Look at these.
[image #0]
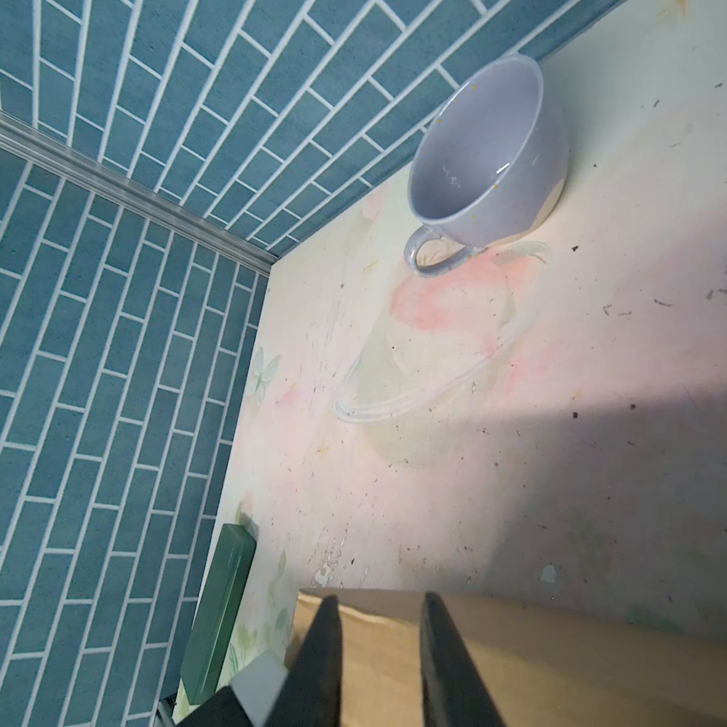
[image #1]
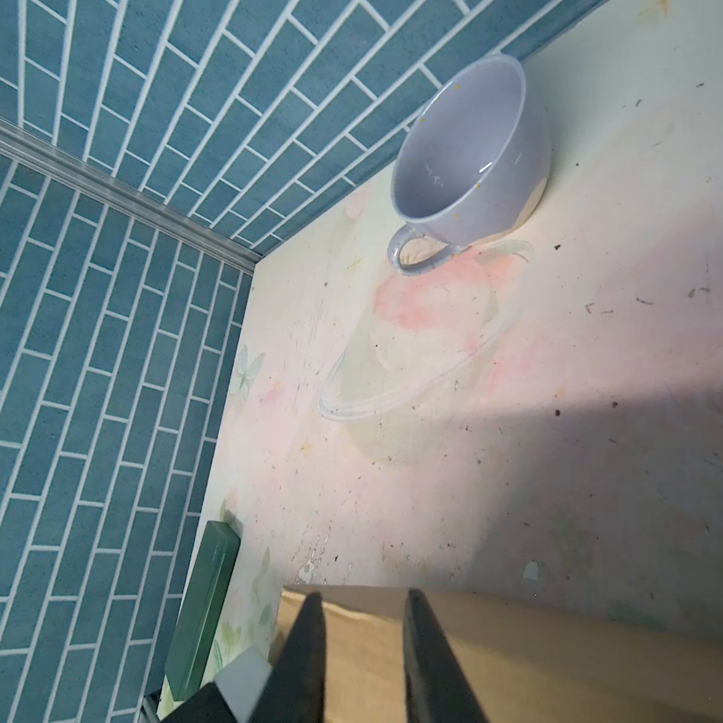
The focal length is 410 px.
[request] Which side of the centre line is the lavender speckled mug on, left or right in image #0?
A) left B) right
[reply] B)
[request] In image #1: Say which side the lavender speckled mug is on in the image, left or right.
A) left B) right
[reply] B)
